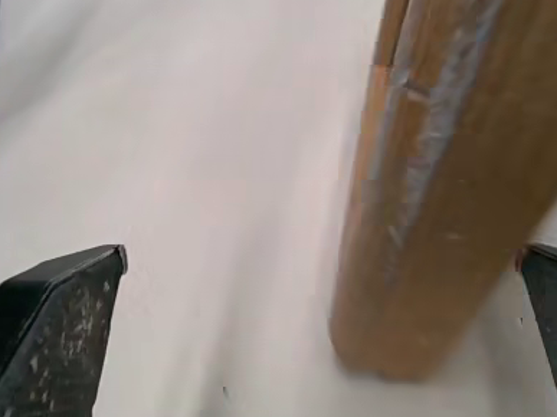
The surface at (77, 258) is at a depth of 3.6 inches.
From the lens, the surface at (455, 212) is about 3.4 inches away.
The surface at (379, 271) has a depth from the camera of 4.1 inches.
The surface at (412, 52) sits 3.0 inches from the camera.
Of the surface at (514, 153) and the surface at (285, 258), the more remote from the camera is the surface at (285, 258).
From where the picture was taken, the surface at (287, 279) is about 6.7 inches away.
